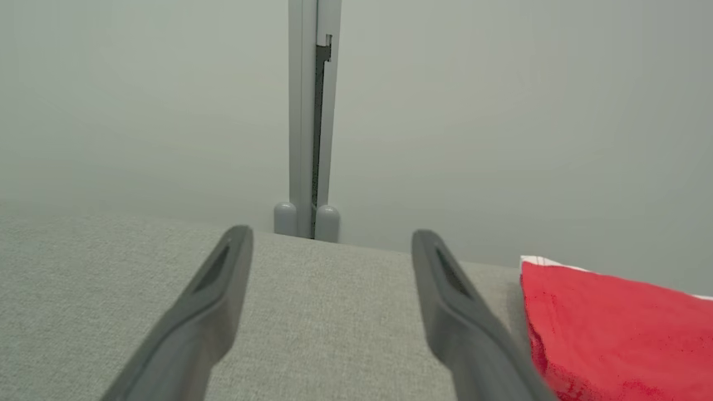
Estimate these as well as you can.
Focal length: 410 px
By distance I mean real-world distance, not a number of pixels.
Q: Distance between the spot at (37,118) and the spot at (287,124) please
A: 433 mm
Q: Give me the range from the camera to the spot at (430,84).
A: 543 mm
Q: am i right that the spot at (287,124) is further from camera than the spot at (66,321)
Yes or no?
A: Yes
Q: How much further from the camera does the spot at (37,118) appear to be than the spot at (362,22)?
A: 123 mm
